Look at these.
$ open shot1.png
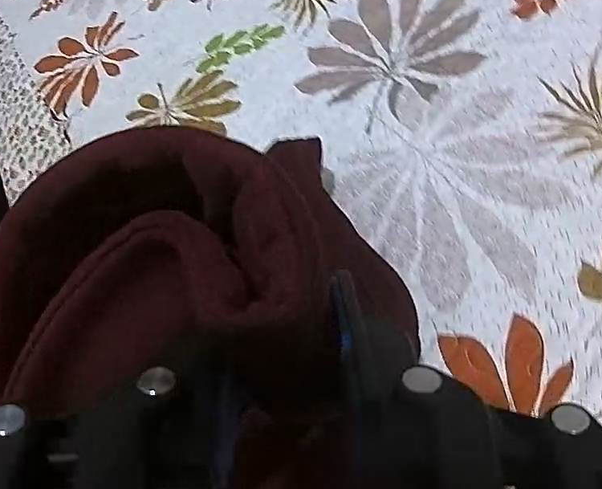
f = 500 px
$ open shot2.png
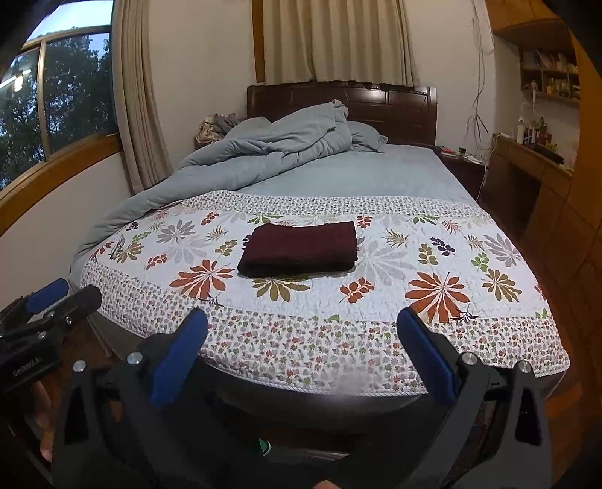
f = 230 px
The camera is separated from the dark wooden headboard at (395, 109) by 164 cm.
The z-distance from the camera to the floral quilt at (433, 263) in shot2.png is 56 cm.
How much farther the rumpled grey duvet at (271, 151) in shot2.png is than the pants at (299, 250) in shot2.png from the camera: 71 cm.
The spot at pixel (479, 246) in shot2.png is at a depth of 59 cm.
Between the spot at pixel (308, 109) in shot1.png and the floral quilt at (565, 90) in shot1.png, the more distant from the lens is the spot at pixel (308, 109) in shot1.png.
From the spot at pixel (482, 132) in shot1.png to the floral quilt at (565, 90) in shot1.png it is 8 cm.
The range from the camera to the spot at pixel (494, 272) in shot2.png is 49 cm.
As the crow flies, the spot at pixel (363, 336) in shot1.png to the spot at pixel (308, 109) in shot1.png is 34 cm.
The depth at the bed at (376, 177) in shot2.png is 112 cm.
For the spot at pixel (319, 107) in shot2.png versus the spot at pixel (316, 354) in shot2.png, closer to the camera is the spot at pixel (316, 354) in shot2.png.
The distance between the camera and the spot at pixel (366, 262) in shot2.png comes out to 59 cm.
